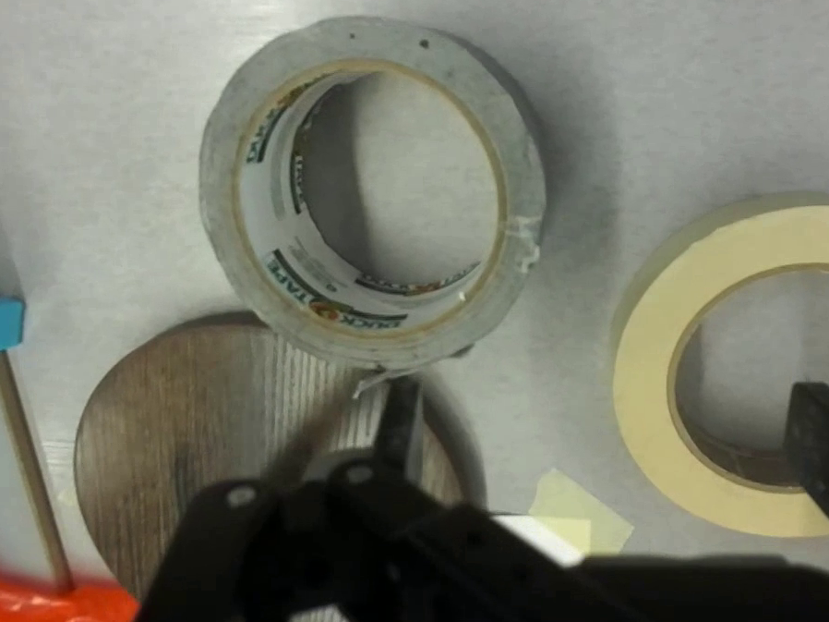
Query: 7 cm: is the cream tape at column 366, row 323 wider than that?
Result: Yes.
